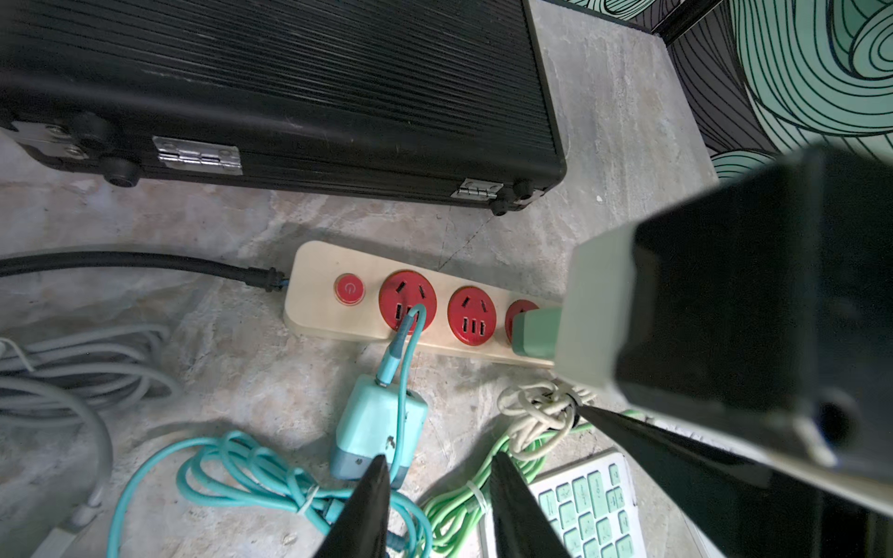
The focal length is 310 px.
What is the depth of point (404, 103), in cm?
17.9
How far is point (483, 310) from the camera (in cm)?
21.1
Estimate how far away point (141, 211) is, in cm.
16.6
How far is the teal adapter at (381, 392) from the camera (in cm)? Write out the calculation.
Actual span ≈ 4.1 cm
Opposite edges: (355, 384), (427, 407)
Span in pixels = √((427 - 355)² + (407 - 384)²) = 76 px
Depth = focal length · actual span / span in pixels = 310 · 4.1 / 76 = 16.7 cm
